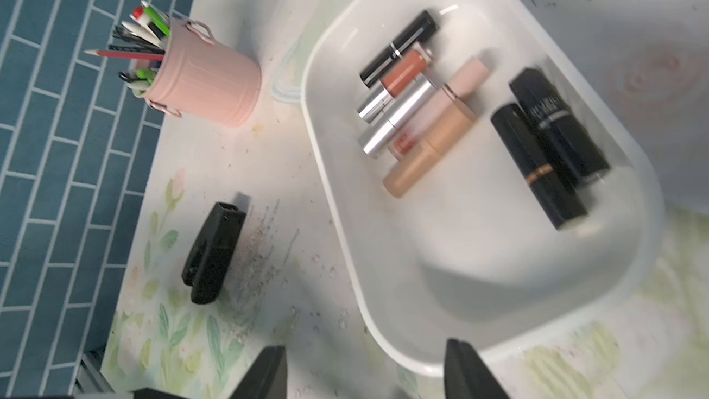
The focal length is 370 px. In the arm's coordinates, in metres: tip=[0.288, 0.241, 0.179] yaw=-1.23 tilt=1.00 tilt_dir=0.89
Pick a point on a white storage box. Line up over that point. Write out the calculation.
White storage box: at (479, 264)
Spot straight below the gripper: (536, 321)
Gap right in the image: about -0.030 m
Gap up in the image: about 0.032 m
Image right, in the arm's axes = (cos(yaw), sin(yaw)) = (cos(-1.23), sin(-1.23)) = (0.334, -0.942)
Image up, in the arm's axes = (-sin(yaw), cos(yaw)) = (0.942, 0.334)
Move = gap right * image right + gap up * image up = -0.030 * (0.334, -0.942) + 0.032 * (0.942, 0.334) = (0.020, 0.039) m
Target = tip + move = (0.288, 0.241) + (0.020, 0.039) = (0.308, 0.280) m
Distance to move = sqrt(0.020^2 + 0.039^2) = 0.044 m
Already lined up (within 0.02 m)? 0.044 >= 0.02, so no
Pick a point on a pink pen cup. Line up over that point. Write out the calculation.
Pink pen cup: at (208, 82)
Spot straight below the gripper: (536, 321)
Gap right in the image: about -0.306 m
Gap up in the image: about 0.224 m
Image right, in the arm's axes = (cos(yaw), sin(yaw)) = (cos(-1.23), sin(-1.23)) = (0.334, -0.942)
Image up, in the arm's axes = (-sin(yaw), cos(yaw)) = (0.942, 0.334)
Move = gap right * image right + gap up * image up = -0.306 * (0.334, -0.942) + 0.224 * (0.942, 0.334) = (0.109, 0.363) m
Target = tip + move = (0.288, 0.241) + (0.109, 0.363) = (0.397, 0.604) m
Distance to move = sqrt(0.109^2 + 0.363^2) = 0.379 m
Already lined up (within 0.02 m)? 0.379 >= 0.02, so no
